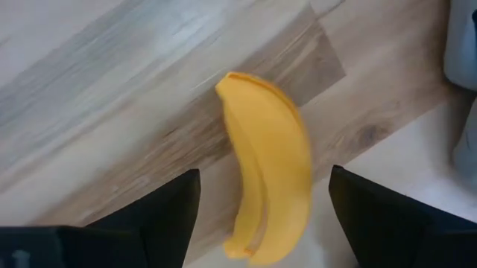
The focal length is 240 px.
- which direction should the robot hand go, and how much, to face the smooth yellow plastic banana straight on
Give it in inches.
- The sideways and vertical offset from the gripper's axis to the smooth yellow plastic banana is 0.0 inches right and 0.9 inches up.
